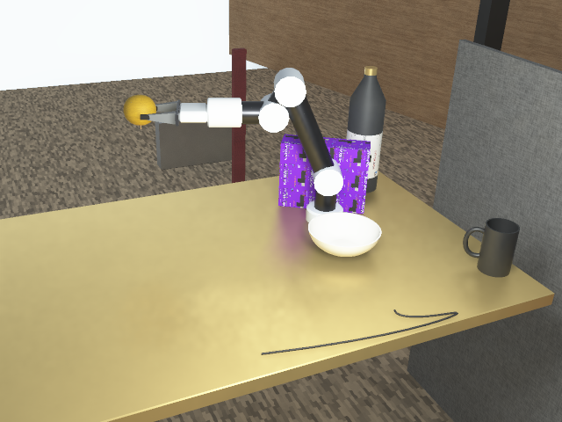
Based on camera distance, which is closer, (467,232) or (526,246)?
(467,232)

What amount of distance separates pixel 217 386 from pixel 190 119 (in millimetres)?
584

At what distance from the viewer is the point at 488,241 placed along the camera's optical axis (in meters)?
1.289

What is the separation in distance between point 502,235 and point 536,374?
663 millimetres

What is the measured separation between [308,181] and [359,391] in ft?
3.313

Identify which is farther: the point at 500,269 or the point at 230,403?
the point at 230,403

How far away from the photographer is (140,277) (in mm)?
1263

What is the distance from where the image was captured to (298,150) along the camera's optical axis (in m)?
1.491

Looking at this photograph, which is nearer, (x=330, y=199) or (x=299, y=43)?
(x=330, y=199)

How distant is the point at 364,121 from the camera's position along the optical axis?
5.107ft

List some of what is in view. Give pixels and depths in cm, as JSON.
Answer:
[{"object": "bottle", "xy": [368, 120], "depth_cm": 155.4}]

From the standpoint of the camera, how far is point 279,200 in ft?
5.102

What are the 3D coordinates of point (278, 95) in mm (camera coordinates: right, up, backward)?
(-5, 237, -1328)

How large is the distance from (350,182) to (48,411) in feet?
2.744

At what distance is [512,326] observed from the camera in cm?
179.1

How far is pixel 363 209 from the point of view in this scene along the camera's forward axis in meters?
1.534

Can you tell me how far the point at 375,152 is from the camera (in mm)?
1601

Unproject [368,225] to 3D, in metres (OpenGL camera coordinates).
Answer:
(0.191, -0.032, -1.415)
